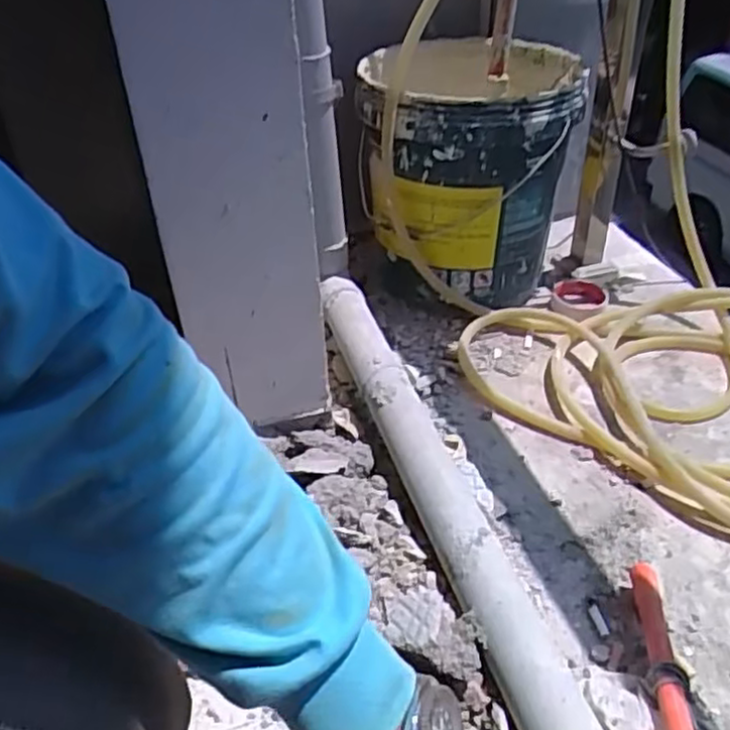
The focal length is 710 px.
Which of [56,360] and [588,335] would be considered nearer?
[56,360]

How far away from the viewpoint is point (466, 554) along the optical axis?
0.639 meters

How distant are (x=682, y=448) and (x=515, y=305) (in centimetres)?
32.2

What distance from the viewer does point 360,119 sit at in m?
0.951

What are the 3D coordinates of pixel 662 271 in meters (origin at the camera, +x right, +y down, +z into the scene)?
(0.495, -0.155, 1.176)

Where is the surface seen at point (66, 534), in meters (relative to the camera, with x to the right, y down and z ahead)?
(-0.123, 0.070, 0.291)

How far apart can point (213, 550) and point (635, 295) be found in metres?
0.972

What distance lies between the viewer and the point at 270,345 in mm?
749

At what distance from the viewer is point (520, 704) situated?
0.545 m

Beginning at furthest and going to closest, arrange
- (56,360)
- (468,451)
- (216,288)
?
(468,451), (216,288), (56,360)

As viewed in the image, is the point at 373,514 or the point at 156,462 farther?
the point at 373,514

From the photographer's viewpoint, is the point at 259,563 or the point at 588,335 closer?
the point at 259,563

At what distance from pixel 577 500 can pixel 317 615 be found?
0.543m

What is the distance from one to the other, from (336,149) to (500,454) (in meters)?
0.486

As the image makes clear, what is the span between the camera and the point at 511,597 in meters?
0.596

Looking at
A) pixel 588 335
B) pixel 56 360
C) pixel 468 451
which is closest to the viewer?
pixel 56 360

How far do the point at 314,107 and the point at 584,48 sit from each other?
1.549 ft

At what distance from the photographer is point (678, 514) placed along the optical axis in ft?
2.513

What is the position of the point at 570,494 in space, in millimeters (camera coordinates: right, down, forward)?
(230, 145, 794)

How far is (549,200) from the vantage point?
97.3 cm

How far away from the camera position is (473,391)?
3.059 ft

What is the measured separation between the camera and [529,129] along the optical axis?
881 mm

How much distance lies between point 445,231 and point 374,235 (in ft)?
0.423
